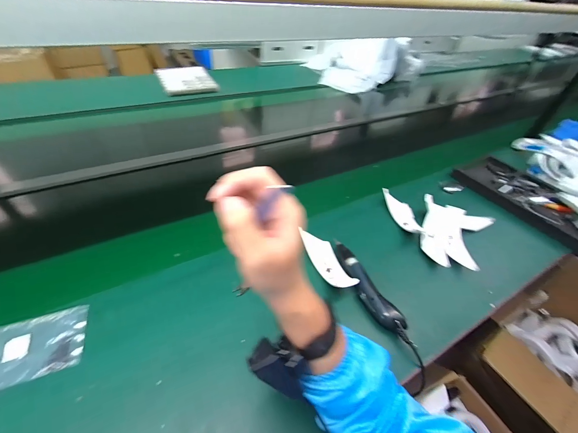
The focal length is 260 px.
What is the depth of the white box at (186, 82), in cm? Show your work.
Opposite edges: (154, 70), (219, 89)
Physical size parallel to the image plane ≈ 34.4 cm
Apparent size = √((219 − 154)² + (89 − 70)²) = 68 px
Depth = focal length × physical size ÷ apparent size = 260 × 34.4 ÷ 68 = 131.5 cm
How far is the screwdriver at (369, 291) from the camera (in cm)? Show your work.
Opposite edges: (335, 242), (406, 330)
Physical size parallel to the image plane ≈ 23.1 cm
Apparent size = √((406 − 335)² + (330 − 242)²) = 113 px
Depth = focal length × physical size ÷ apparent size = 260 × 23.1 ÷ 113 = 53.2 cm
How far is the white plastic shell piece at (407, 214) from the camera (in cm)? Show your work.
Opposite edges: (384, 188), (415, 233)
Physical size parallel to the image plane ≈ 15.3 cm
Apparent size = √((415 − 384)² + (233 − 188)²) = 55 px
Depth = focal length × physical size ÷ apparent size = 260 × 15.3 ÷ 55 = 72.3 cm
